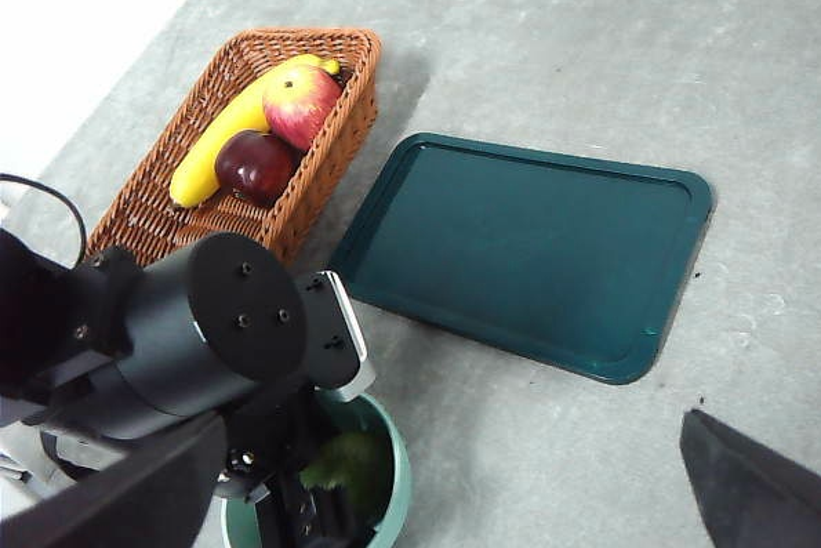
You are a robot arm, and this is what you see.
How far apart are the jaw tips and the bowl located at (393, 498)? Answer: Something like 228 mm.
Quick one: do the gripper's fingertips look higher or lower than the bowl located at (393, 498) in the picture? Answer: The gripper's fingertips are higher in the picture.
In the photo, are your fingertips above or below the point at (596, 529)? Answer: In the photo, the fingertips are above the point at (596, 529).
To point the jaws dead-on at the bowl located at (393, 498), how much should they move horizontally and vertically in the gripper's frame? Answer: You'd move 32 mm to the left and 156 mm down.
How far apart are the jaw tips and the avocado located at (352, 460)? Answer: Something like 249 mm.
